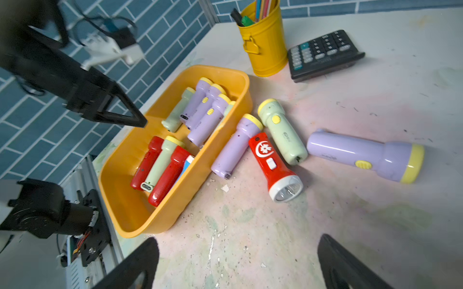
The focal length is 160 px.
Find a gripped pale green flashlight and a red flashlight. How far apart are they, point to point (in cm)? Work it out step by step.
Gripped pale green flashlight: at (270, 111), depth ~ 29.5 cm
Red flashlight: at (155, 145), depth ~ 38.3 cm
Gap across the image ~ 25.8 cm
Depth gap = 38.3 - 29.5 = 8.8 cm
Straight-line distance = sqrt(gap across the image**2 + depth gap**2) = sqrt(25.8**2 + 8.8**2) = 27.3 cm
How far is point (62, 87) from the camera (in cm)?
21.8
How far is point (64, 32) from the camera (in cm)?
20.3
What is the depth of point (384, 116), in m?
0.257
